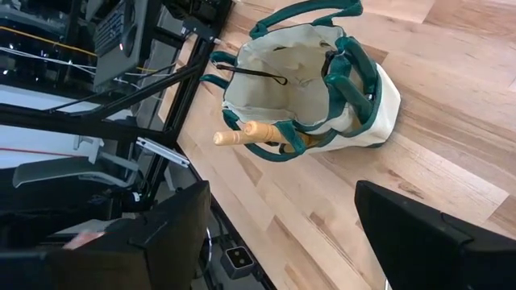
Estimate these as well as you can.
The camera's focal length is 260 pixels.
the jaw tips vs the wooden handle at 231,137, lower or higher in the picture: lower
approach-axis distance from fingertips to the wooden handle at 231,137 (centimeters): 18
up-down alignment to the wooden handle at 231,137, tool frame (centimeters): 4 down
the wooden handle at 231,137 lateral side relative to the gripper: left
